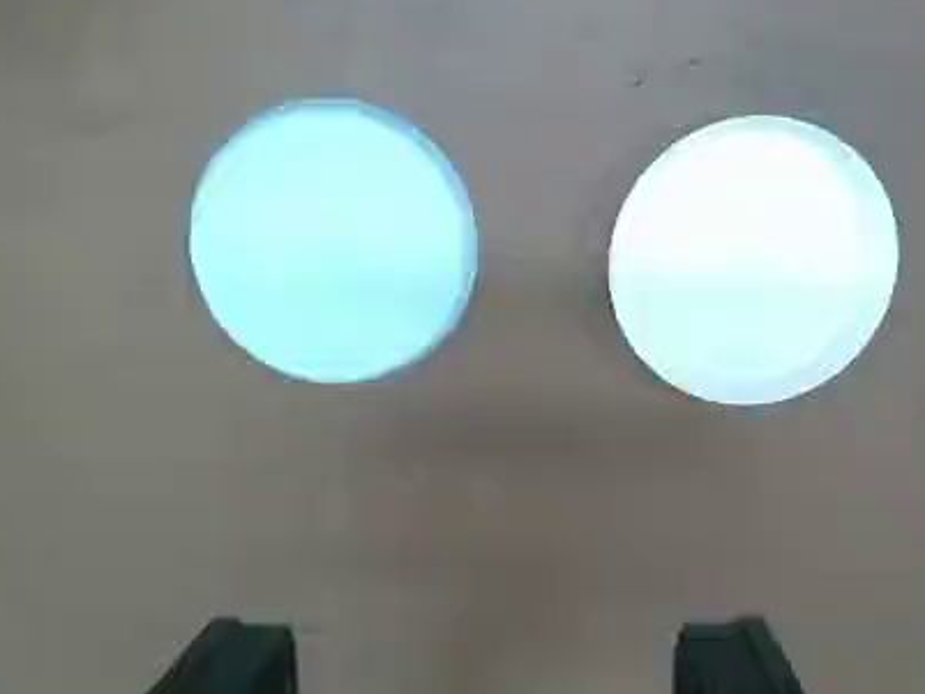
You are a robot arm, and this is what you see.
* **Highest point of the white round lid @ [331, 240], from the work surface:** 2.5 cm
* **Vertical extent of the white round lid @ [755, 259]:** 2.3 cm
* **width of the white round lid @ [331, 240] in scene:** 17.8 cm
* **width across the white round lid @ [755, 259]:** 18.0 cm
